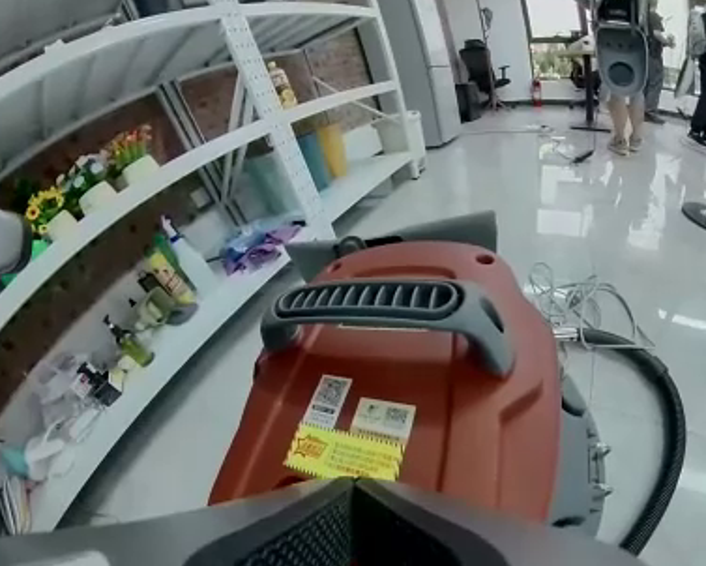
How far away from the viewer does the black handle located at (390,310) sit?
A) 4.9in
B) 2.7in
A) 4.9in

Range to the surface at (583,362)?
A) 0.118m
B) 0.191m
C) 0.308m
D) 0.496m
D) 0.496m

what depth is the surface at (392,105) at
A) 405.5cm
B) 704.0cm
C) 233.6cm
C) 233.6cm

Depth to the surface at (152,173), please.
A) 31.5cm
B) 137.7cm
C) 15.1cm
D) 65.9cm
D) 65.9cm

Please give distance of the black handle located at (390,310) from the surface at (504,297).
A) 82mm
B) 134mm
A) 82mm

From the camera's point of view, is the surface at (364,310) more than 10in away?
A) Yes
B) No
B) No

